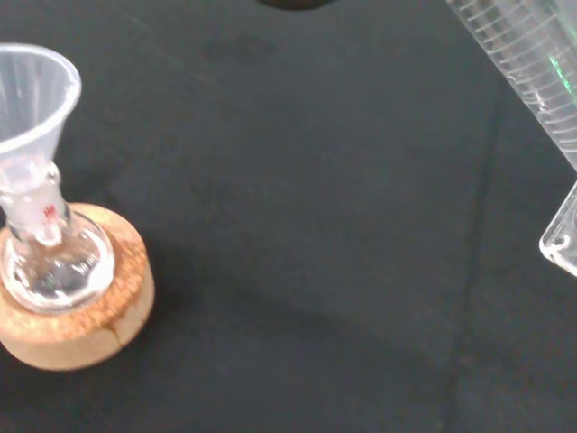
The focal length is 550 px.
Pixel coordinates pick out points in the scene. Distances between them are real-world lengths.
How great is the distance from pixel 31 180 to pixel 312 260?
0.531 feet

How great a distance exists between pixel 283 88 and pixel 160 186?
133mm

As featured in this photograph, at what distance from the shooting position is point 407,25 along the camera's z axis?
19.51 inches

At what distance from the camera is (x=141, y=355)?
278 millimetres

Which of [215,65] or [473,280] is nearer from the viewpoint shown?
[473,280]

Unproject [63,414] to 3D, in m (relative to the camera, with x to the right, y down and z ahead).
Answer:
(-0.105, 0.091, 0.257)

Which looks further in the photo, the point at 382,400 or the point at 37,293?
the point at 382,400

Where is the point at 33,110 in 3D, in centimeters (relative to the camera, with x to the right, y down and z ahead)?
(-10.0, -4.1, 21.6)

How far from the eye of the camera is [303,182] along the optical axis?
362mm

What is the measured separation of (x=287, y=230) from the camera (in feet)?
1.101

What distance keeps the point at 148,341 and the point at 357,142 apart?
0.199m

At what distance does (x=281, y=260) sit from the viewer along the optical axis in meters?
0.321

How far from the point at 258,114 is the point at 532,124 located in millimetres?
206

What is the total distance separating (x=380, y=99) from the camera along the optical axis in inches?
16.71

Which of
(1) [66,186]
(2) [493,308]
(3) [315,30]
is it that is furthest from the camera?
(3) [315,30]

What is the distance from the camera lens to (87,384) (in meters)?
0.266

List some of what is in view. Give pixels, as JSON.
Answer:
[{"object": "small round-bottomed glass flask", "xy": [50, 265]}]

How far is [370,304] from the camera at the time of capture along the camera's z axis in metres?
0.307
